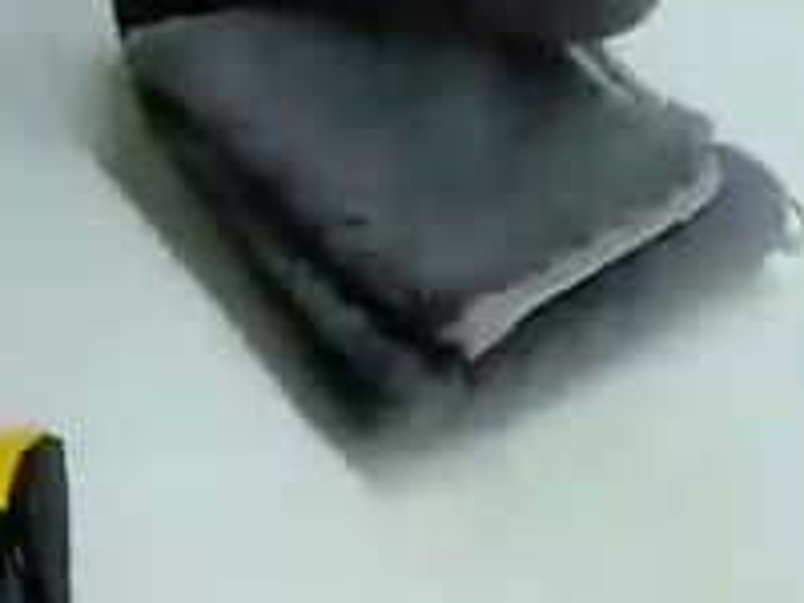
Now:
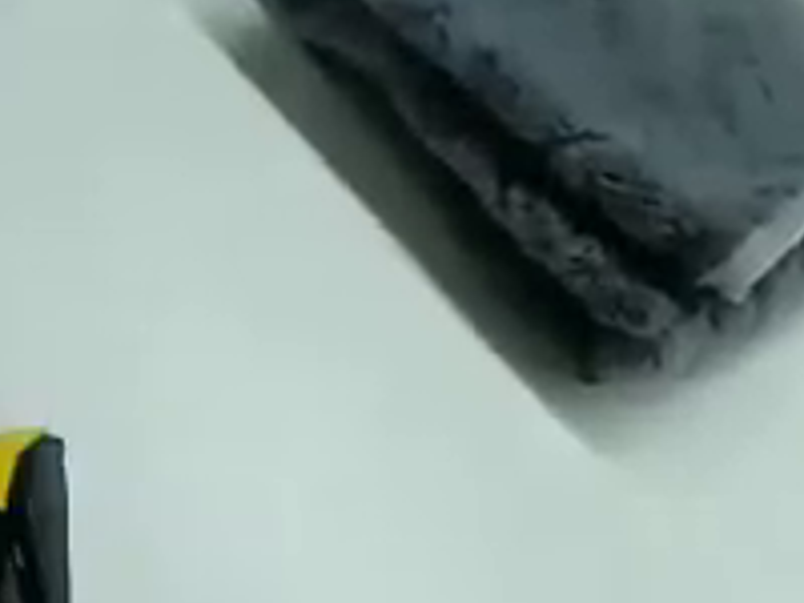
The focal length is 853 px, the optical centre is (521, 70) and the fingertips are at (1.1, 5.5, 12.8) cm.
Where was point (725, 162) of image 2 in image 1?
[485, 240]
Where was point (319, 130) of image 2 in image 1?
[165, 225]
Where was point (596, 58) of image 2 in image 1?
[373, 152]
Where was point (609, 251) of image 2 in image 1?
[372, 318]
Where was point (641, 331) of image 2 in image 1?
[388, 386]
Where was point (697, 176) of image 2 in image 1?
[452, 252]
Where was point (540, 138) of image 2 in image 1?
[317, 223]
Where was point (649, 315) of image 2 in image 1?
[393, 371]
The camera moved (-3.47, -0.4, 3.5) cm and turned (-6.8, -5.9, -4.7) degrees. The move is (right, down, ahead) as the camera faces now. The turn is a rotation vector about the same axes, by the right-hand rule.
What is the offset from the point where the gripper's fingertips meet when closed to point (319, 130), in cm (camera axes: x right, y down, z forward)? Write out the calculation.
Same point in image 1: (165, 225)
Lens distortion: too large to triangulate
Depth by eye: about 22.1 cm
Right of the camera = (x - centre x) * depth / focal length = (319 - 521) * 22.1 / 853 = -5.2 cm
Down from the camera = (y - centre y) * depth / focal length = (130 - 70) * 22.1 / 853 = 1.6 cm
Offset = (right, down, depth) - fingertips = (-5.2, 1.6, 22.1) - (1.1, 5.5, 12.8) = (-6.3, -3.9, 9.3) cm
Between the fingers? no
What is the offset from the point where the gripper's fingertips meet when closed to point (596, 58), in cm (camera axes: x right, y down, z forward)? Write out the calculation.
Same point in image 1: (373, 152)
Lens distortion: small
Without the rotation = (373, 152) rotated by (6.8, 5.9, 4.7) degrees = (461, 42)
Parallax in x = 461 - 596 = -135 px
Pixels from centre = 461 - 521 = -60 px
Depth = (focal length * move right - pixels from centre * move ahead) / parallax = (853 * (-3.47) - (-60) * 3.5) / (-135) = (-2959.91 - (-210)) / (-135) = -2749.91 / (-135) = 20.4 cm
Right of the camera = (x - centre x) * depth / focal length = (596 - 521) * 20.4 / 853 = 1.8 cm
Down from the camera = (y - centre y) * depth / focal length = (58 - 70) * 20.4 / 853 = -0.3 cm
Offset = (right, down, depth) - fingertips = (1.8, -0.3, 20.4) - (1.1, 5.5, 12.8) = (0.7, -5.8, 7.6) cm
Between the fingers? no
